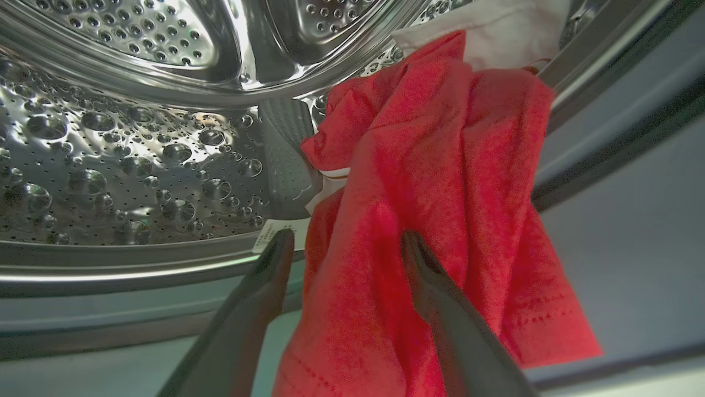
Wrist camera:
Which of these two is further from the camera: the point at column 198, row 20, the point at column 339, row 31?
The point at column 339, row 31.
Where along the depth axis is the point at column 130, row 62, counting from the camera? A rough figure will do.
Approx. 27cm.
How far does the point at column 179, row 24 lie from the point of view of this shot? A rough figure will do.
Approx. 26cm.
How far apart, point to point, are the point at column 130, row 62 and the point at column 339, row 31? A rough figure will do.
Approx. 23cm.
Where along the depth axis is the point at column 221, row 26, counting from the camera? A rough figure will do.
Approx. 27cm.
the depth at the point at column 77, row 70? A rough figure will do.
Approx. 25cm.
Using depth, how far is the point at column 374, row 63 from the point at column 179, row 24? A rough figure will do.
Approx. 21cm.
